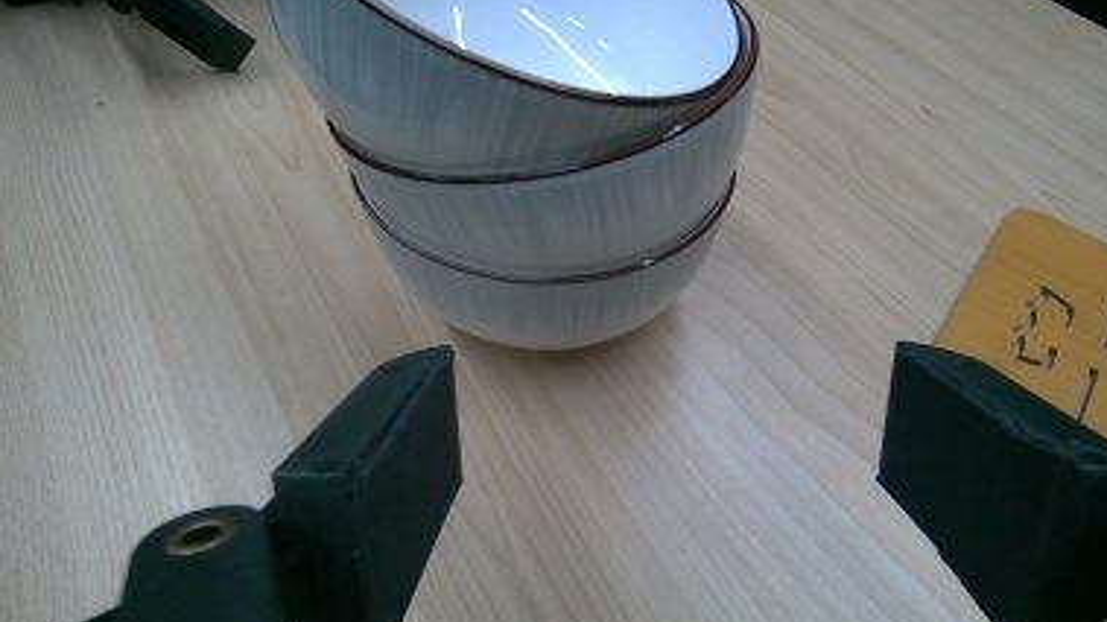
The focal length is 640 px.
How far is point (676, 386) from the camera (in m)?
0.219
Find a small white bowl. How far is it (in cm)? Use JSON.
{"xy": [579, 220], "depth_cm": 14.4}
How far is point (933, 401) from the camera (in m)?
0.086
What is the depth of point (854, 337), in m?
0.239
